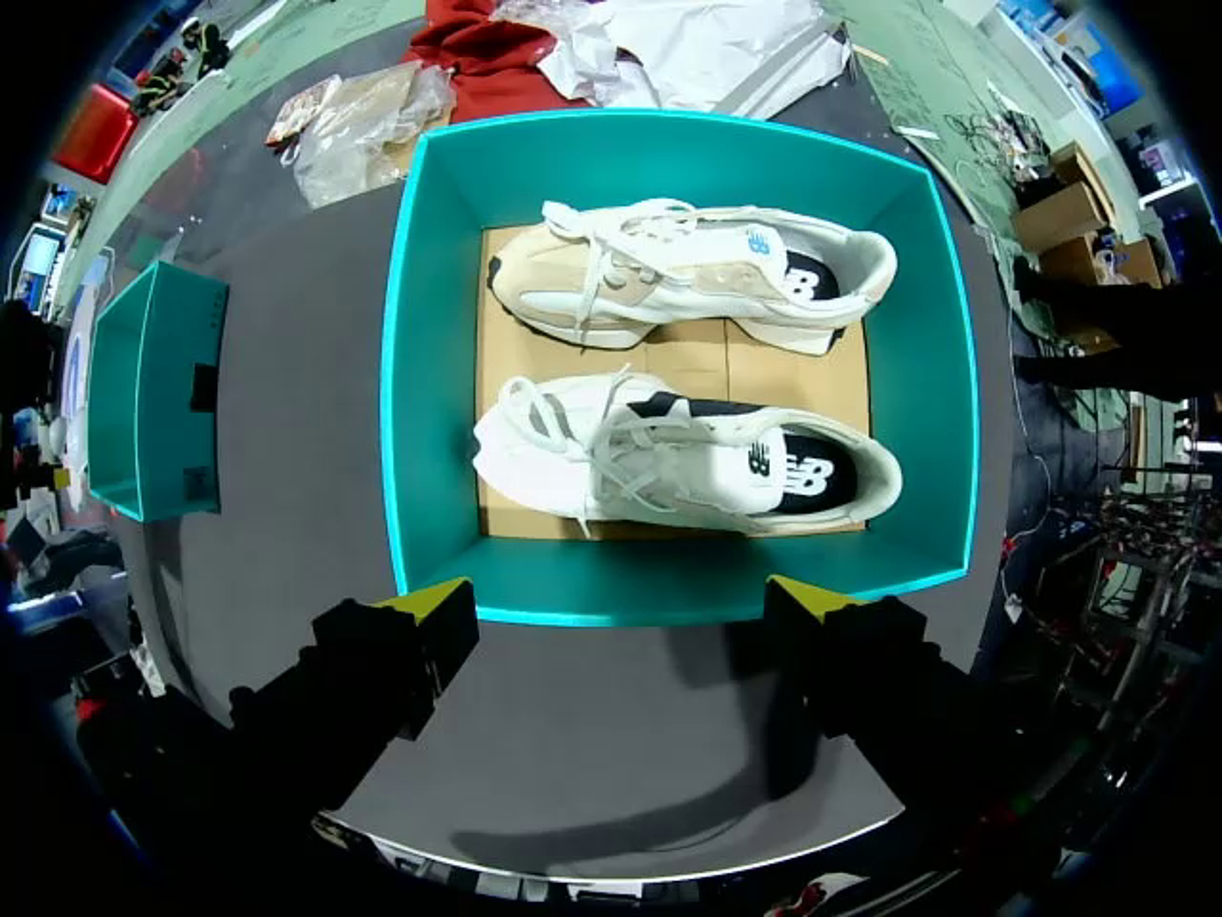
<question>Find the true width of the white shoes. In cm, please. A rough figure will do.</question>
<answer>Roughly 8 centimetres</answer>
